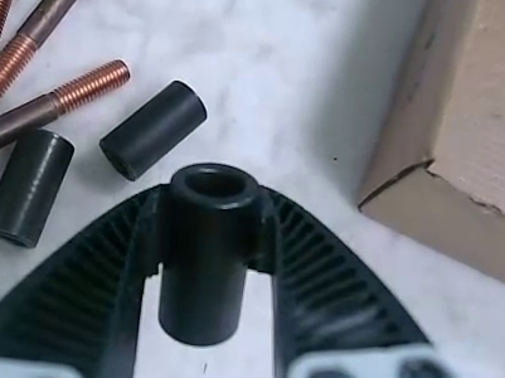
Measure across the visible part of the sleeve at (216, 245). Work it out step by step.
Physical size: about 4.2 cm
Opposite edges: (215, 345), (218, 164)
Apparent size = sqrt((218 - 215)^2 + (345 - 164)^2) = 181 px
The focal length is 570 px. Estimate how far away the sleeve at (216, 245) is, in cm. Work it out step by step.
Distance from the camera = focal length * physical size / apparent size = 570 * 4.2 / 181 = 13.2 cm
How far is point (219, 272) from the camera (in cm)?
12.2
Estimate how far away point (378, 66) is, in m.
0.231
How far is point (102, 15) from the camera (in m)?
0.220
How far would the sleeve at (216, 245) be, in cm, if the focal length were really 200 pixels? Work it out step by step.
Distance from the camera = focal length * physical size / apparent size = 200 * 4.2 / 181 = 4.6 cm
